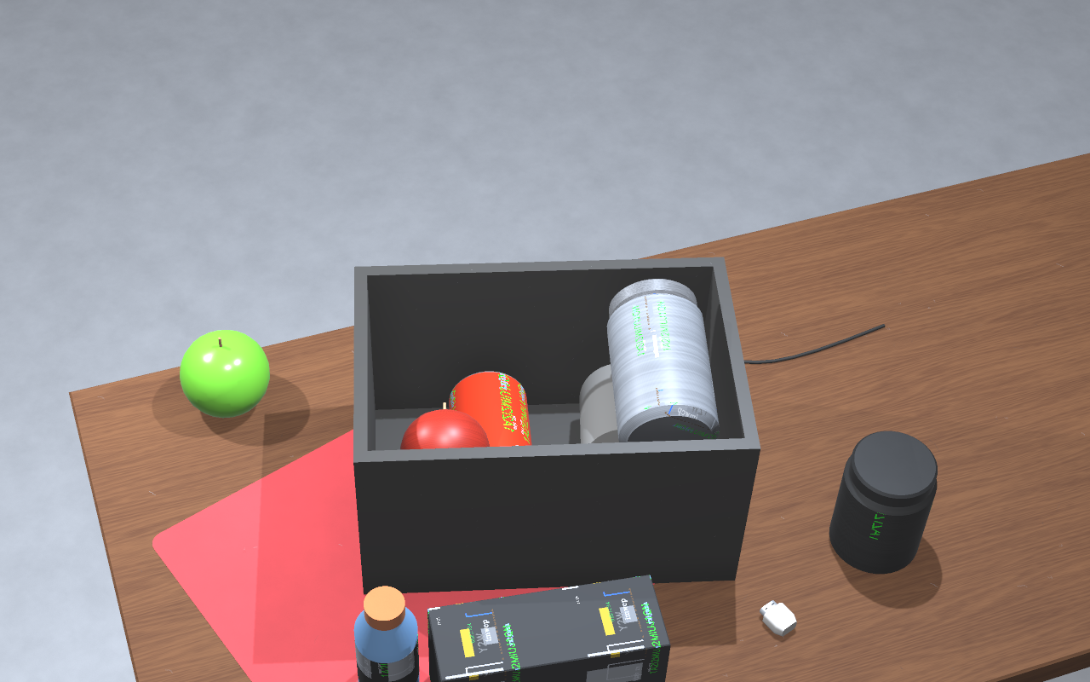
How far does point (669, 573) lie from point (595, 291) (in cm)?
23.6

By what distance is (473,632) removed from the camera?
1.29 metres

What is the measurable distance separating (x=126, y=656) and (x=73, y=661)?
6.3cm

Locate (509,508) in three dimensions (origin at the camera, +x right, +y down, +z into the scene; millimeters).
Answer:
(-27, 127, 1347)

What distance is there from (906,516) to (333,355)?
529 millimetres

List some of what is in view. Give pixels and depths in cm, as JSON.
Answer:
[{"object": "bottle", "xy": [387, 638], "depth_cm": 129.0}, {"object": "plug", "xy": [778, 618], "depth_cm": 140.0}]

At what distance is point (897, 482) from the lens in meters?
1.38

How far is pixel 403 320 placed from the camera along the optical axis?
146.2cm

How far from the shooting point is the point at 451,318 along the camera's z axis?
57.65 inches

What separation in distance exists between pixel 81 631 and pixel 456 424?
40.04 inches

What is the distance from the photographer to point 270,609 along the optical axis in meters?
1.41

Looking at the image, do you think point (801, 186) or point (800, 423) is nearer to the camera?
point (800, 423)

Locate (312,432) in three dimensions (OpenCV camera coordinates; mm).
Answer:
(-200, 79, 1529)

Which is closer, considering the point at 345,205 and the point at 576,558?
the point at 576,558

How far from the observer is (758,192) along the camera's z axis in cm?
275.6

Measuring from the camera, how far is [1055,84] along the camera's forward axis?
2956mm

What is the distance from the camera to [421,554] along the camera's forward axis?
138.3 cm

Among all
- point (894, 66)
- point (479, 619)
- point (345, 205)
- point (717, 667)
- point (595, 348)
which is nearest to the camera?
point (479, 619)
